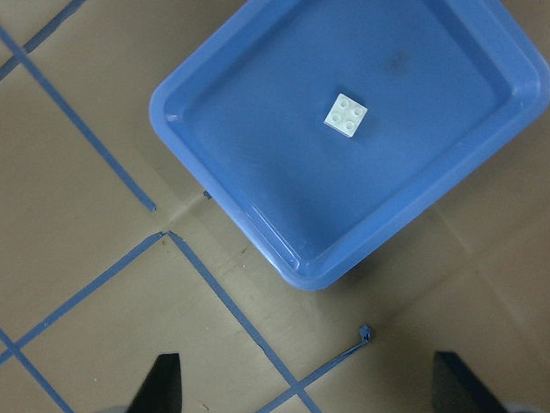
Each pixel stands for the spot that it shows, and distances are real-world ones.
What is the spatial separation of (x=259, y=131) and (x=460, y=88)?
8.43 inches

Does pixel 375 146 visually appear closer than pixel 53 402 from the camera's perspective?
Yes

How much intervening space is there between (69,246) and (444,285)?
0.423 metres

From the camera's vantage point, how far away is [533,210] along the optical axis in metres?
0.444

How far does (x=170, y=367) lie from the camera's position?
0.432ft

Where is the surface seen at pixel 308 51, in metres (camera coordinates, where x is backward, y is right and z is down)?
(-0.431, 0.035, -0.162)

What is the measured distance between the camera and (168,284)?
1.544ft

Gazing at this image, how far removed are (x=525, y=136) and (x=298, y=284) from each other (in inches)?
11.27

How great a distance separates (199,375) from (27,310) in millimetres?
214

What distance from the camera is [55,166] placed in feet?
1.502

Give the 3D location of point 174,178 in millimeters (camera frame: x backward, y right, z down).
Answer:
(-455, -111, -30)

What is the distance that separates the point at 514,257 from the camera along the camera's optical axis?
452 mm

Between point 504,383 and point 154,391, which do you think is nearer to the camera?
point 154,391

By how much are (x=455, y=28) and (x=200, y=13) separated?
0.863ft

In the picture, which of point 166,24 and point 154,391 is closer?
point 154,391

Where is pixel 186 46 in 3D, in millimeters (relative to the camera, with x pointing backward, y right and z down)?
(-437, -93, -168)

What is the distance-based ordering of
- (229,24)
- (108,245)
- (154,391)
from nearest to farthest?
(154,391)
(229,24)
(108,245)

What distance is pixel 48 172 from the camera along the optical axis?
18.07 inches

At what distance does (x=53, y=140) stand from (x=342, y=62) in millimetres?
324

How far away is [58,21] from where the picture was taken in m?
0.439

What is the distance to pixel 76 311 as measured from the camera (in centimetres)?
47.9

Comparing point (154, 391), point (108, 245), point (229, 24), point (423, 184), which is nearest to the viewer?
point (154, 391)

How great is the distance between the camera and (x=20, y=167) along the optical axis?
459 millimetres
